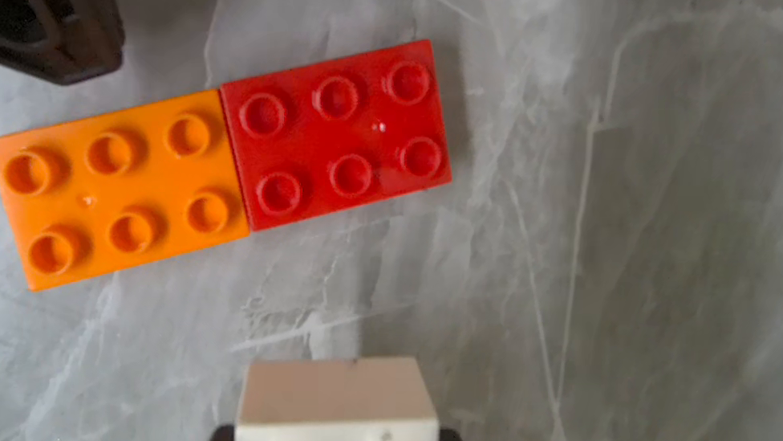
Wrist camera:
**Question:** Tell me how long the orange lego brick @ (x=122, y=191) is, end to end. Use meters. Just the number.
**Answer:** 0.05

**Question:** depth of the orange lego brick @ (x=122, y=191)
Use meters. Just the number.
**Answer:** 0.12

